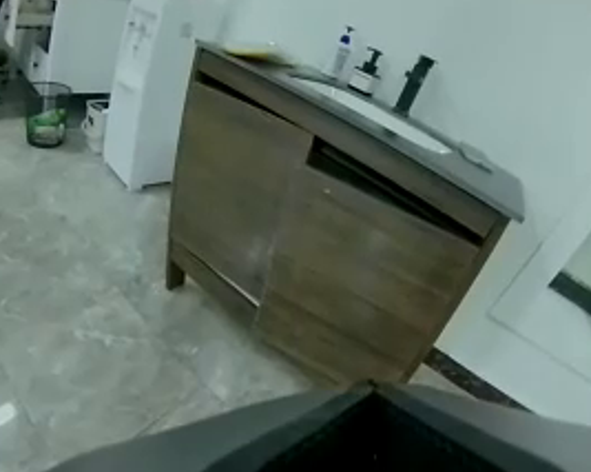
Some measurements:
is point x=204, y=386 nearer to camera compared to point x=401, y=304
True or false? false
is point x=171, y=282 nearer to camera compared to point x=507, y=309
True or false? false
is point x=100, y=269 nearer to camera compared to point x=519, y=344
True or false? false
